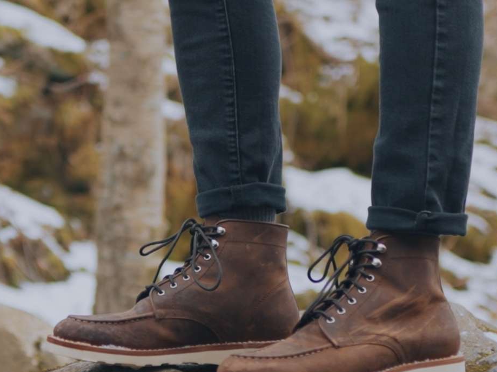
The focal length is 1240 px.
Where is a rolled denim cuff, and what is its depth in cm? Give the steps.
Position in the image: (416, 221)
Edges: (368, 218), (465, 225)
Size in the image = √((465 − 368)² + (225 − 218)²) = 97 px
Actual size ≈ 11.4 cm
Distance from the camera = focal length × actual size ÷ size in the image = 1240 × 11.4 ÷ 97 = 145.7 cm
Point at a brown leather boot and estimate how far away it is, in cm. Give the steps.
Position in the image: (195, 302)
Edges: (56, 353), (286, 265)
Size in the image = √((286 − 56)² + (353 − 265)²) = 246 px
Actual size ≈ 30.4 cm
Distance from the camera = focal length × actual size ÷ size in the image = 1240 × 30.4 ÷ 246 = 153.2 cm
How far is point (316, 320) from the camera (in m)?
1.463
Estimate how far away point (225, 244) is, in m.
1.522
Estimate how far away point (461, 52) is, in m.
1.419
